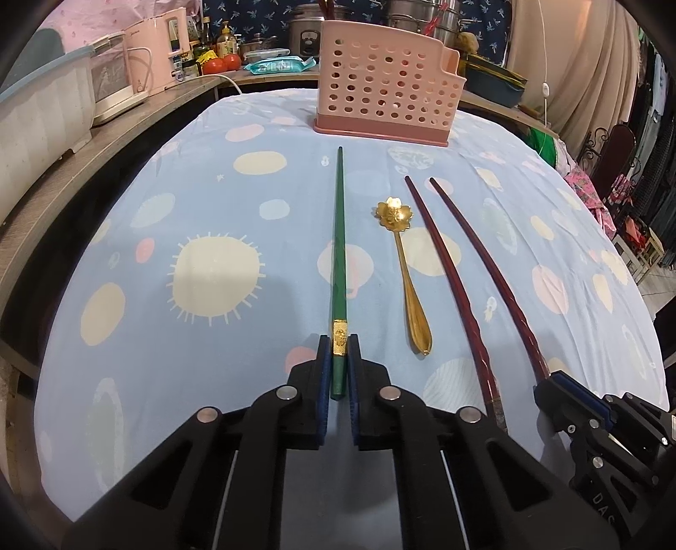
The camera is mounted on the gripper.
Which one is closer to the lens, the green chopstick at pixel 340,253 or the pink perforated utensil holder at pixel 380,83, in this image? Answer: The green chopstick
Which one is closer to the lens, the point at 391,350 or the point at 298,62, in this image? Answer: The point at 391,350
Which one is closer to the lens, the point at 263,424 or the gold spoon at pixel 403,275, in this image? Answer: The point at 263,424
Which one is closer to the lens, the point at 149,310 or the point at 328,104, in this image? Answer: The point at 149,310
Which one is closer to the lens, the point at 359,215 or the point at 132,362, in this image? Answer: The point at 132,362
How long would a straight line from the gold spoon at pixel 403,275 to the green chopstick at pixel 340,253 be? Round it. Answer: 4 cm
Please estimate how far the pink perforated utensil holder at pixel 380,83 lies from the point at 149,310. Round it. Answer: 31 cm
